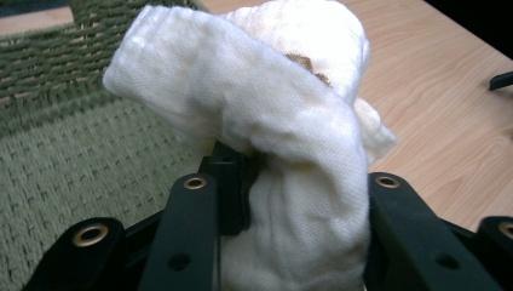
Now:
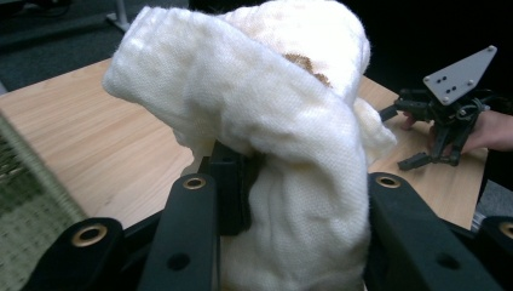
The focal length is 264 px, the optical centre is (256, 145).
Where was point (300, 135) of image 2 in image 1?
moved
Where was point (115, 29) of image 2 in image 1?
out of view
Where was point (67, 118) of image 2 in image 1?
hidden
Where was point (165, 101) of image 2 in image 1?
moved
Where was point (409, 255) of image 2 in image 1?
on the gripper
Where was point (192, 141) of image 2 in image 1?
on the gripper
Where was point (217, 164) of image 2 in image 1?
on the gripper
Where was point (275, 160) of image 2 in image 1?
on the gripper
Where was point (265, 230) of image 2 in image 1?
moved
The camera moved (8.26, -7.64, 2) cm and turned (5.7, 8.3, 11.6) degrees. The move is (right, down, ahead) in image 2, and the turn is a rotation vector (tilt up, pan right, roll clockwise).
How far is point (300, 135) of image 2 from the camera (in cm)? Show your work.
Match in image 1: it moved, so can't triangulate
Depth by eye ≈ 6.7 cm
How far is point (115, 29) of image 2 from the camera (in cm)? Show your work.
Match in image 1: out of view, so can't triangulate
Depth by eye ≈ 165.7 cm
